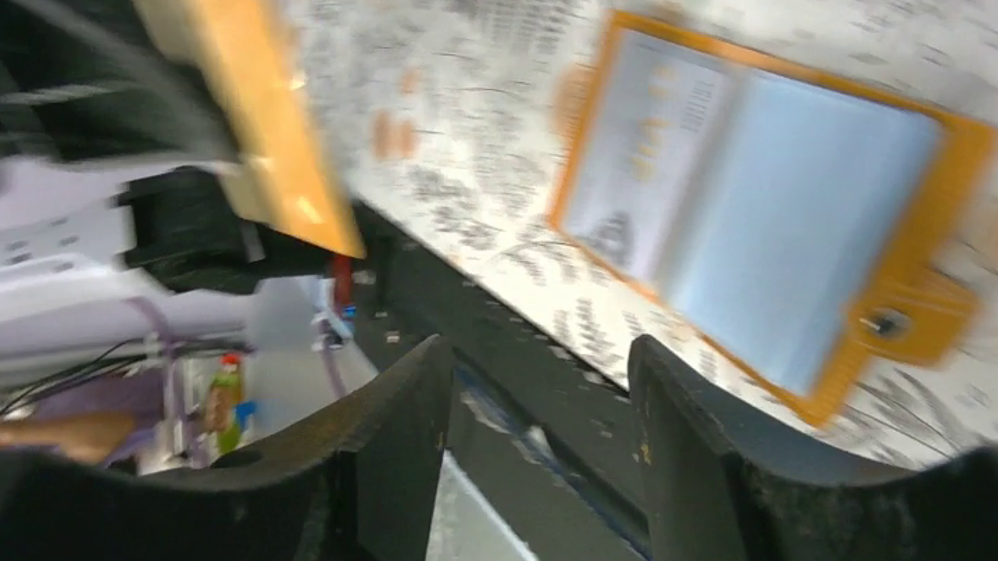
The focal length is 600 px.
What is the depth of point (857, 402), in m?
0.195
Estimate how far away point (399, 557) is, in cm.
9.3
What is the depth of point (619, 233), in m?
0.256
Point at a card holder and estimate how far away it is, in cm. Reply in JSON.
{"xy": [764, 195], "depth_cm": 20.4}
